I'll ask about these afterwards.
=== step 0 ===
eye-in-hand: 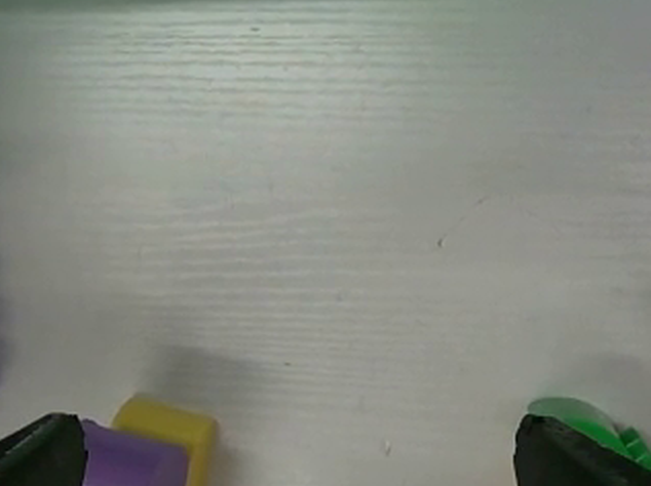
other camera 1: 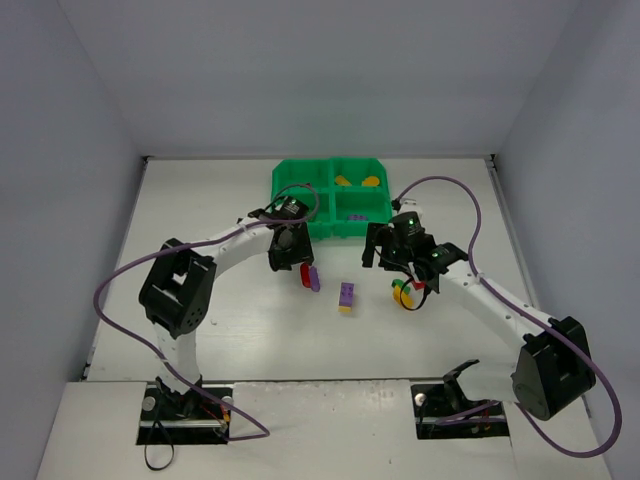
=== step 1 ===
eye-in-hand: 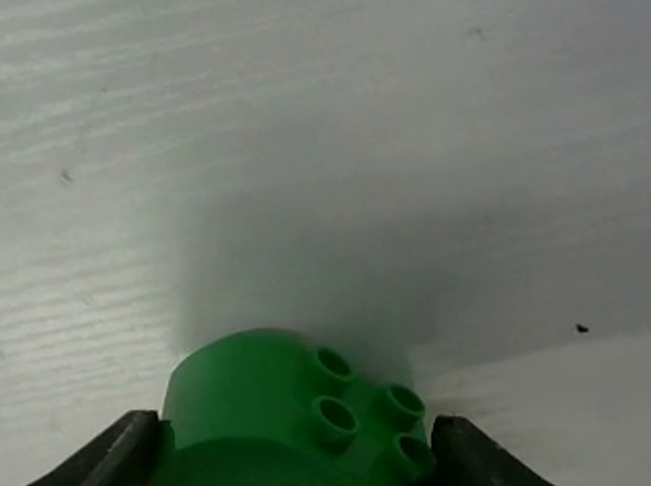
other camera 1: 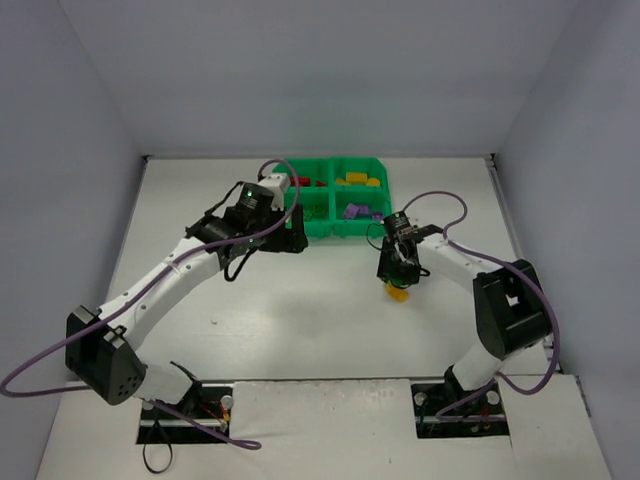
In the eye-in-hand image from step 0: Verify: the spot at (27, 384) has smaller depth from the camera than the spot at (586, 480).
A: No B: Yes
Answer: A: No
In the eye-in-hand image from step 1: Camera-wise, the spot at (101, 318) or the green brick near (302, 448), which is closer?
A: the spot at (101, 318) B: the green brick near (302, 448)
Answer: B: the green brick near (302, 448)
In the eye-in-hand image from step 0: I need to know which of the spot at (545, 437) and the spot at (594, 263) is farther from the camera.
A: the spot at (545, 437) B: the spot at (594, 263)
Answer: B: the spot at (594, 263)
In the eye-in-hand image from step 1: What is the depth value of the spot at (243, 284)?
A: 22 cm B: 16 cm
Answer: B: 16 cm
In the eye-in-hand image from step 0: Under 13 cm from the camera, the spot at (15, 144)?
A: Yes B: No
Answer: B: No
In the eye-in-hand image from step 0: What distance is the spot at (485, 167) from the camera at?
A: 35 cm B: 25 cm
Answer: B: 25 cm
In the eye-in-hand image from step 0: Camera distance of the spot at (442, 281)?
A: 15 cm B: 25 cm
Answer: B: 25 cm
